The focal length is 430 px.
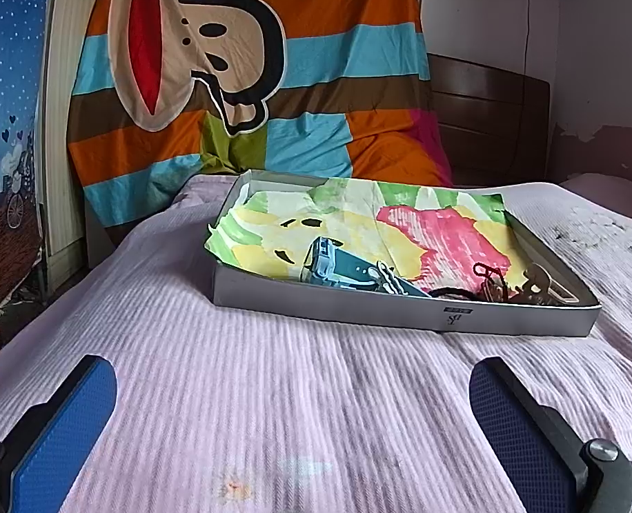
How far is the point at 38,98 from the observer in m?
0.924

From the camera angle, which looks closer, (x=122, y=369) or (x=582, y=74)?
(x=122, y=369)

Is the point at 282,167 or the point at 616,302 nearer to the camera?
the point at 616,302

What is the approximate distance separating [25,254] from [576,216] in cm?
125.2

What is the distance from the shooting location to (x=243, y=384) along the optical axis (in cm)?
21.6

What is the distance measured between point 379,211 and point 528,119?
156.7 centimetres

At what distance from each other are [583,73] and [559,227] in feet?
4.741

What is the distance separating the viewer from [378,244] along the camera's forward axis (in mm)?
445

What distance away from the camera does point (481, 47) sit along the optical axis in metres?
1.603

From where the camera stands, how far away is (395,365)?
0.265m

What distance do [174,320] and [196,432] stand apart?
0.091 m

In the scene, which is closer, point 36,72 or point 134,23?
point 36,72

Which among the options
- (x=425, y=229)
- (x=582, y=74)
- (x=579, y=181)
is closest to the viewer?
(x=425, y=229)

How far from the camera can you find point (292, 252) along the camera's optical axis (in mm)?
397

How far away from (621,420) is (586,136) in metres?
1.677

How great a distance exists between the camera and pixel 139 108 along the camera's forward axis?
119.5 centimetres

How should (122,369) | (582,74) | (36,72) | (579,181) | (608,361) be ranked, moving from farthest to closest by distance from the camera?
1. (582,74)
2. (579,181)
3. (36,72)
4. (608,361)
5. (122,369)

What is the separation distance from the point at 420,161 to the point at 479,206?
84.9 cm

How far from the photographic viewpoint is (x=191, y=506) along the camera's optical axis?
13.9 centimetres

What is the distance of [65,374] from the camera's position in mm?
184

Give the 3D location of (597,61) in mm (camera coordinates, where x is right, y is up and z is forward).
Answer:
(1195, 797, 1350)

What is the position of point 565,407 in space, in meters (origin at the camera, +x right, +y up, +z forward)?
(0.168, -0.102, 0.236)

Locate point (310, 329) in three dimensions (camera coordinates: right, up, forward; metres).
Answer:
(-0.004, -0.050, 0.291)
